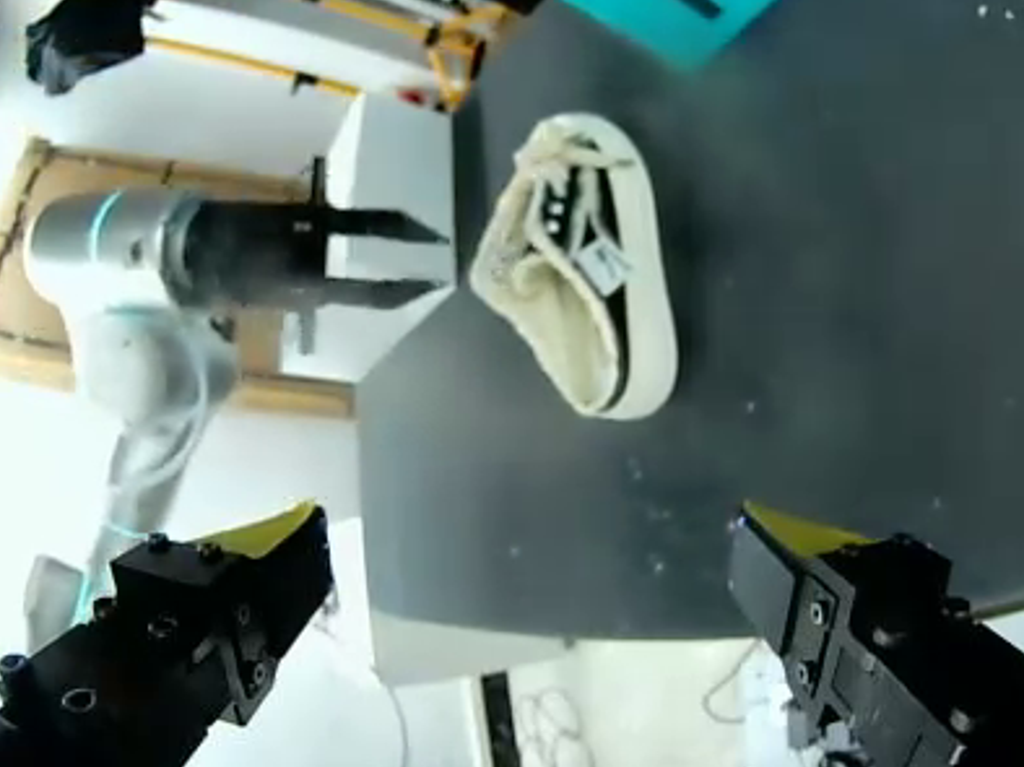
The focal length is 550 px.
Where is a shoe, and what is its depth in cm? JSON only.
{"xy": [570, 271], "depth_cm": 34.4}
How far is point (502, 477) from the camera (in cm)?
51.4
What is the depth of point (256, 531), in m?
0.089
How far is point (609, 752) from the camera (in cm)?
118.9
